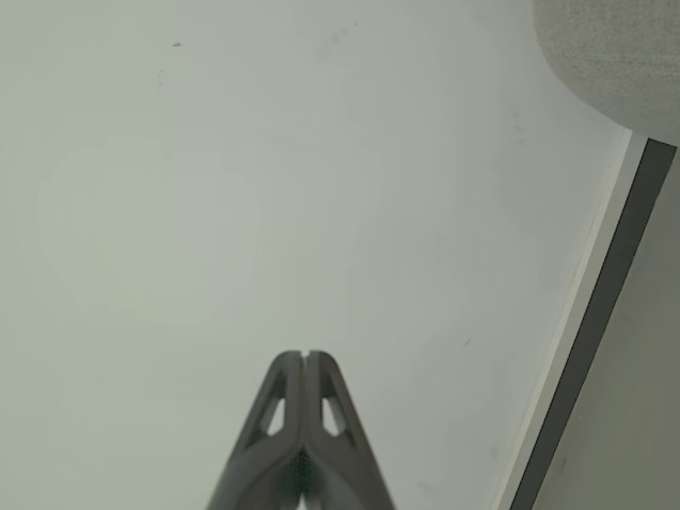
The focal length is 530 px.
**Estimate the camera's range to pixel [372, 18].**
59.2 centimeters

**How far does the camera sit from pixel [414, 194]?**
66.3 centimeters

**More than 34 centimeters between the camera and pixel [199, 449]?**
yep

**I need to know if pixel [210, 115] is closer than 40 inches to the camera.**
yep

